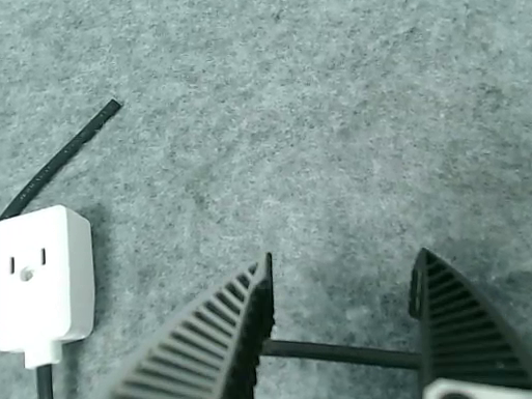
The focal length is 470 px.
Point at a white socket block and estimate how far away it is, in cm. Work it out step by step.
Pixel: (43, 294)
Edges: (42, 209), (42, 364)
Size in pixels = 364 - 209 = 155 px
True size ≈ 5.5 cm
Depth = focal length × true size / size in pixels = 470 × 5.5 / 155 = 16.7 cm
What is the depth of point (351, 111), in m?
0.20
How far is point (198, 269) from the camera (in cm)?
18.0
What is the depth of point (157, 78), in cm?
22.1
